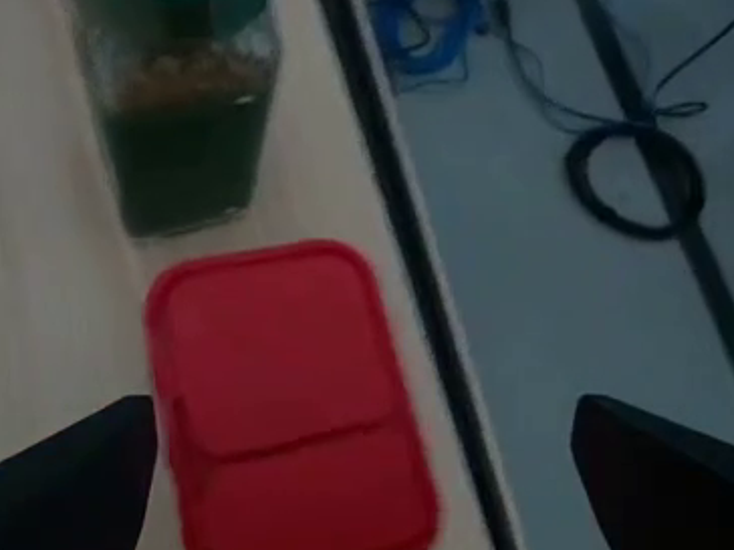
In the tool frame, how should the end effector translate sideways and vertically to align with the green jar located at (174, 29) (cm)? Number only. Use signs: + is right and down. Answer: [-3.5, -6.3]
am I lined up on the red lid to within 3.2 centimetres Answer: Yes
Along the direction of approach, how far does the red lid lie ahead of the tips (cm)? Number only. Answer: 1.0
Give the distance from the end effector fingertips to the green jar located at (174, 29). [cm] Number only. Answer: 8.3
